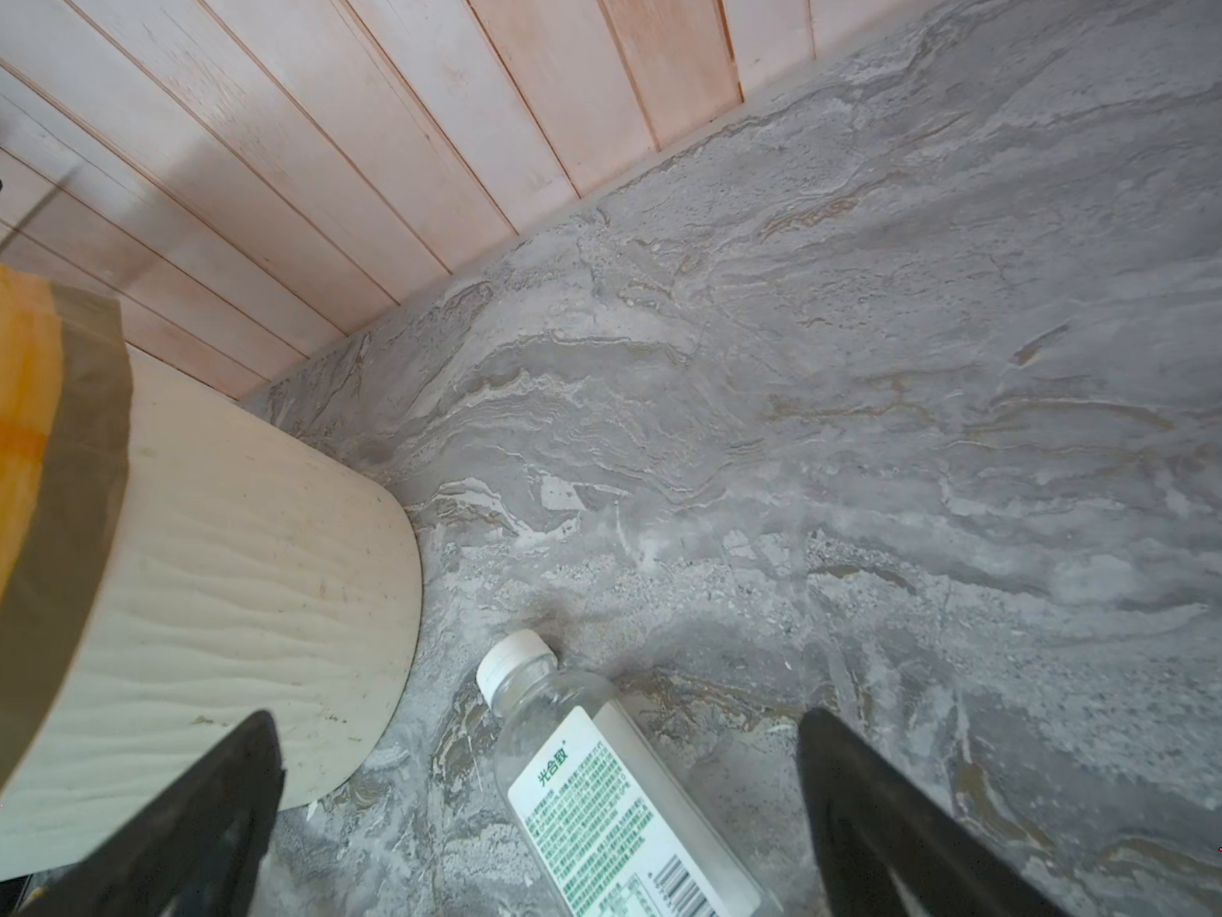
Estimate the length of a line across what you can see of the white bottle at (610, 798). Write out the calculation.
Physical span ~ 6.3 cm
Edge pixels: (537, 854), (660, 761)
Apparent span = sqrt((660 - 537)**2 + (854 - 761)**2) = 154 px
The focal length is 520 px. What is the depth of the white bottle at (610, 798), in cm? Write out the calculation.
Distance from the camera = focal length * physical span / apparent span = 520 * 6.3 / 154 = 21.3 cm
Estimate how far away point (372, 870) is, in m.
0.302
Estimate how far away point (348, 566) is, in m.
0.300
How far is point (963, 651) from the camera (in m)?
0.202
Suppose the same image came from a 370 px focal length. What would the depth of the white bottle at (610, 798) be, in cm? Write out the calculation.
Distance from the camera = focal length * physical span / apparent span = 370 * 6.3 / 154 = 15.1 cm
